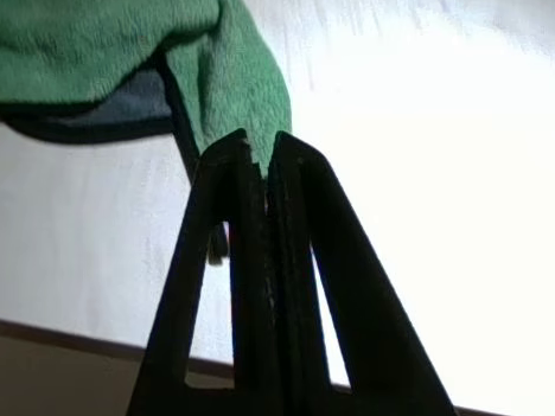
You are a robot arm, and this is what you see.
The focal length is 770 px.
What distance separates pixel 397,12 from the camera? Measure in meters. 0.604 m
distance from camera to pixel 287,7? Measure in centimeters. 55.4 cm
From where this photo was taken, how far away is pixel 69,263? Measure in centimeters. 38.0 cm
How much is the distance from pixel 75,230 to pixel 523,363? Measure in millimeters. 270 mm
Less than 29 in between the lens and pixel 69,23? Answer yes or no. yes
